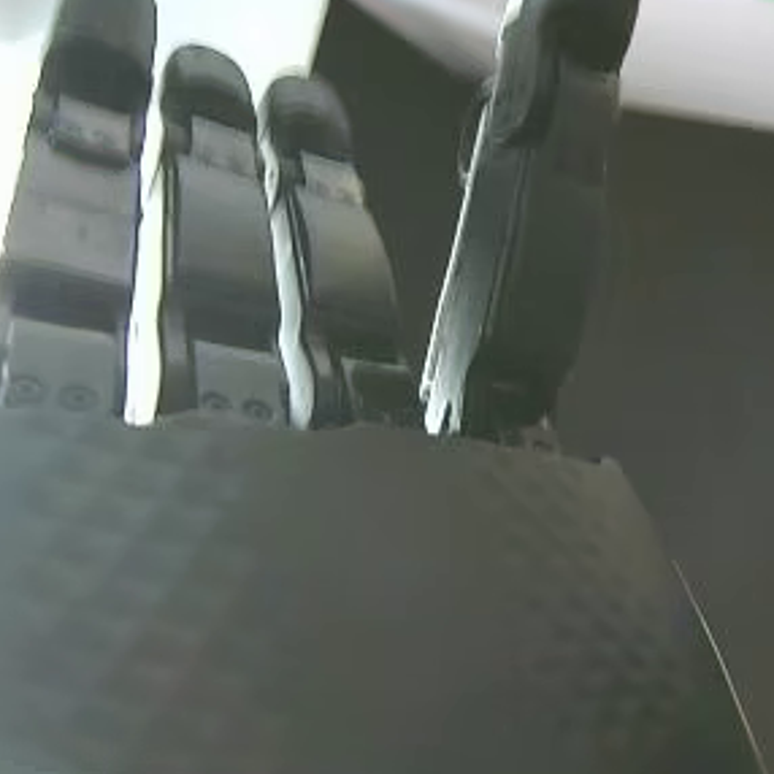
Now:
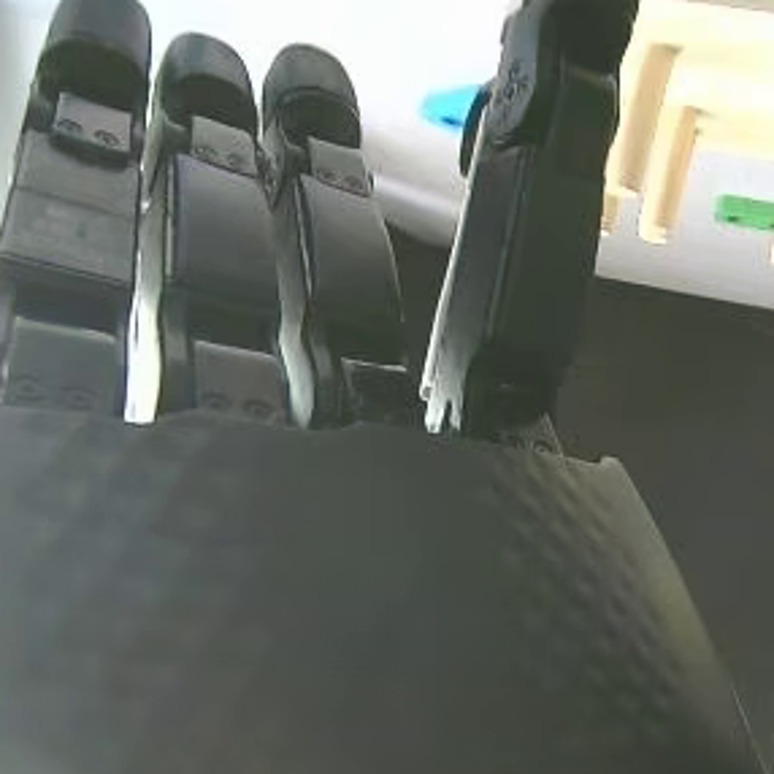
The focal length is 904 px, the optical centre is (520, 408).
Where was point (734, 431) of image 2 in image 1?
[770, 261]
